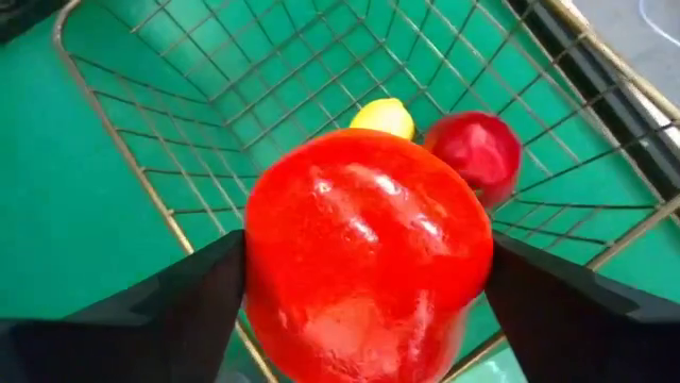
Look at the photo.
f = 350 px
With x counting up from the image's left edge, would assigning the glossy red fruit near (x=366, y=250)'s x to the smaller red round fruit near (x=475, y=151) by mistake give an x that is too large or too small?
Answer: Too small.
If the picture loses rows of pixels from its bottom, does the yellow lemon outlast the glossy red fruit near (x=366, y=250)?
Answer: Yes.
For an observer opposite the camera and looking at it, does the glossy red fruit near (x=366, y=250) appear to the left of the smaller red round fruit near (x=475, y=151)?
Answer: No.
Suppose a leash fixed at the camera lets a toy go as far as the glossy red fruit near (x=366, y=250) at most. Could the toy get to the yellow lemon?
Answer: No.
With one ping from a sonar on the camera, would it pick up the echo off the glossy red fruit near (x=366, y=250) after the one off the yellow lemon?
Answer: No.
